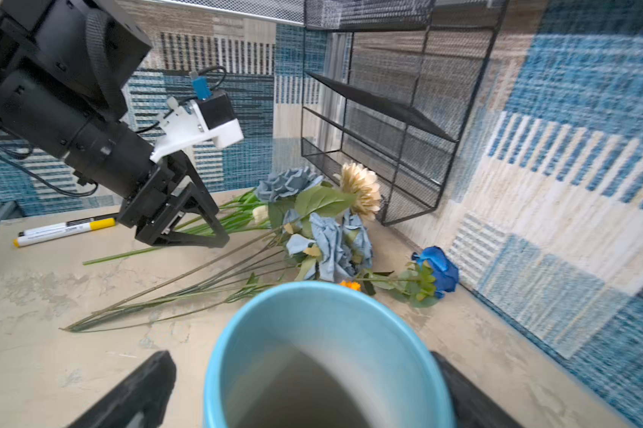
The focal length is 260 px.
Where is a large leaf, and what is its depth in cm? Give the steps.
Position in the image: (321, 200)
Edge pixels: (295, 201), (354, 200)
Span in pixels = √((354 − 295)² + (201 − 200)²) = 59 px
Real span ≈ 8.4 cm
Depth = focal length × real span / span in pixels = 260 × 8.4 / 59 = 37.0 cm
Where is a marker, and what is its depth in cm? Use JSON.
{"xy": [69, 230], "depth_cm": 45.6}
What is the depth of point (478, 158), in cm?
41.2
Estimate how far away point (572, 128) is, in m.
0.31
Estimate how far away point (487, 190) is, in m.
0.41
